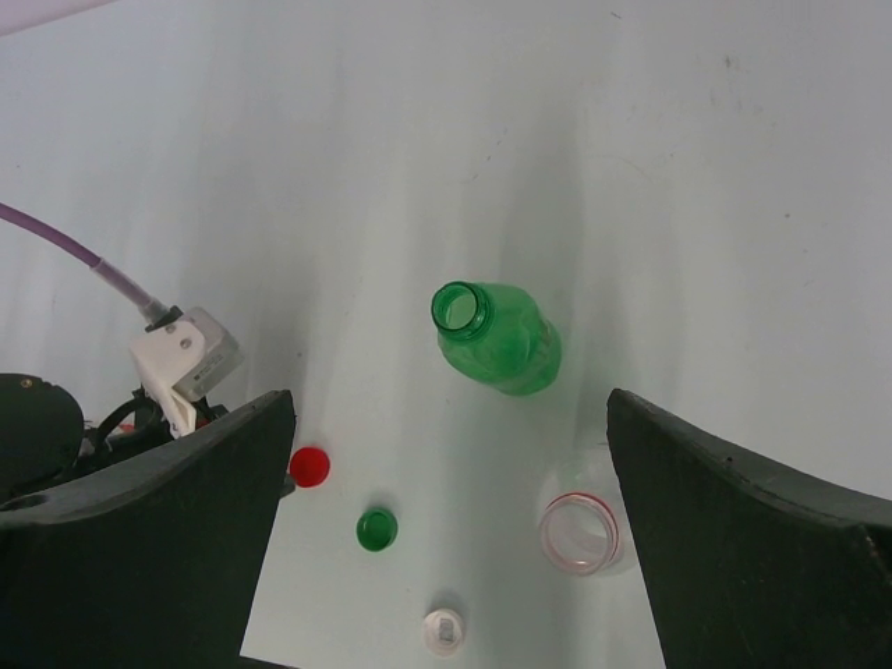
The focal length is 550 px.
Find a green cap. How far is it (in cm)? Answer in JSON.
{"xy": [377, 528], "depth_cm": 42.0}
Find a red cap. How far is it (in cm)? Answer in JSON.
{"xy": [311, 466], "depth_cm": 44.9}
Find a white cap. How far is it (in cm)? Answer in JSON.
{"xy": [443, 626], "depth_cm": 39.1}
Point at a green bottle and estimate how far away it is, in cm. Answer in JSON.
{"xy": [496, 337], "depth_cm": 28.1}
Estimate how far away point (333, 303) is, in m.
0.48
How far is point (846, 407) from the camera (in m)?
0.34
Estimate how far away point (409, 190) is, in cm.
47.5
